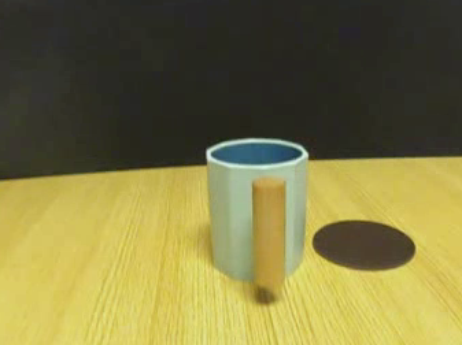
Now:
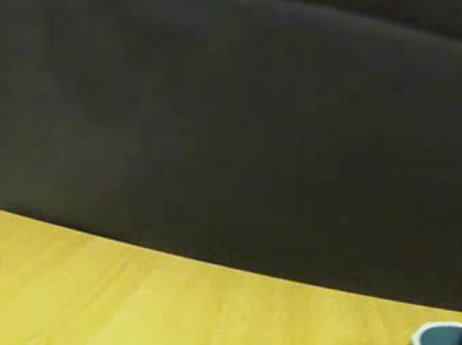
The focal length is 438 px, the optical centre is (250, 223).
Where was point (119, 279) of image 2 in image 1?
[43, 201]
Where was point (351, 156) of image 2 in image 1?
[184, 64]
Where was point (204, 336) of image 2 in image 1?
[108, 216]
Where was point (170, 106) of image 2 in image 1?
[42, 66]
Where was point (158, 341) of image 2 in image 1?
[75, 227]
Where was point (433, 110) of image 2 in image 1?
[235, 14]
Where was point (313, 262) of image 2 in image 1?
[184, 152]
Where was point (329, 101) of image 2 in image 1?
[154, 29]
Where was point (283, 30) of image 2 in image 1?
out of view
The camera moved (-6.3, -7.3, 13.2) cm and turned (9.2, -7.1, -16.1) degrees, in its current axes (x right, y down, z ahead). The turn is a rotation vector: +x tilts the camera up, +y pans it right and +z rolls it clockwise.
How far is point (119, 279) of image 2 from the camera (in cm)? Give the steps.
Match in image 1: (43, 201)
Lens distortion: too large to triangulate
Depth ~ 41.4 cm
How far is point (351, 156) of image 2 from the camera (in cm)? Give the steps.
Match in image 1: (184, 64)
Lens distortion: too large to triangulate
Depth ~ 41.8 cm
